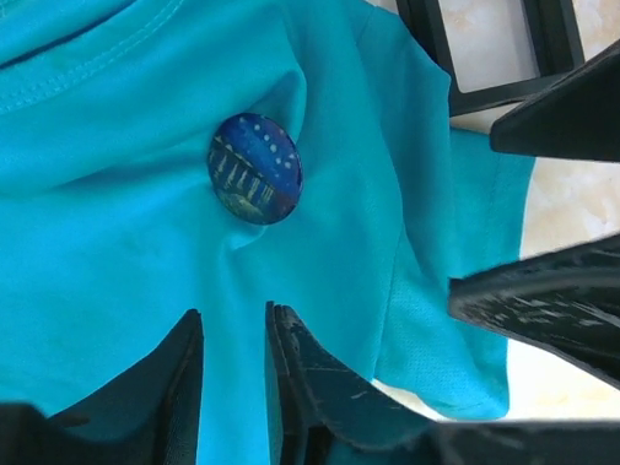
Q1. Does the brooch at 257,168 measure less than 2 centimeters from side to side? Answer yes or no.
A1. No

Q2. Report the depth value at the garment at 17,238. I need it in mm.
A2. Approximately 205 millimeters

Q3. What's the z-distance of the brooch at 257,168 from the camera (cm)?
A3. Approximately 20 centimeters

